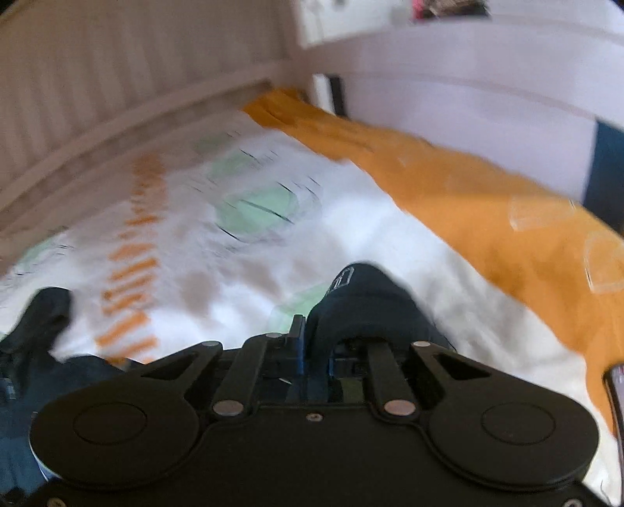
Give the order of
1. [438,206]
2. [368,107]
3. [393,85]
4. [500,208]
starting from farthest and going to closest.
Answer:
[368,107], [393,85], [438,206], [500,208]

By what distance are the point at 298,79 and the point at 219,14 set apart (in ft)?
1.34

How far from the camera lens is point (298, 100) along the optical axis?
0.81 m

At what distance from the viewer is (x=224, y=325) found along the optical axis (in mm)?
251

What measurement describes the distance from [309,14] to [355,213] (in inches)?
37.20

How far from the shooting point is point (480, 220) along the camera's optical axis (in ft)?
0.82

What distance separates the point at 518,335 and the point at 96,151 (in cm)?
123.2

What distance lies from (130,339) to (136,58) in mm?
997

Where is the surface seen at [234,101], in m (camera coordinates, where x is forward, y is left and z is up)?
(0.934, 0.298, 0.568)

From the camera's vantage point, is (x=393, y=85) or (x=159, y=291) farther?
(x=393, y=85)

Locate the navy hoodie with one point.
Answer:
(363, 308)

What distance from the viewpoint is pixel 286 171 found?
1.535 ft

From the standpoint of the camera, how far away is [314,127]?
62.8 cm

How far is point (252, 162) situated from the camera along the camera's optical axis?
22.88 inches

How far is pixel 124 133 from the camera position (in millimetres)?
821

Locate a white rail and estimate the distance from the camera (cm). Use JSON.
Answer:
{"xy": [468, 90], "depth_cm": 34.2}

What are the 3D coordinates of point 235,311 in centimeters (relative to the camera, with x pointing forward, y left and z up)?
(26.0, 7.5, -5.2)

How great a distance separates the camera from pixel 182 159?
2.446ft

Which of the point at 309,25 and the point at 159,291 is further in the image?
the point at 309,25
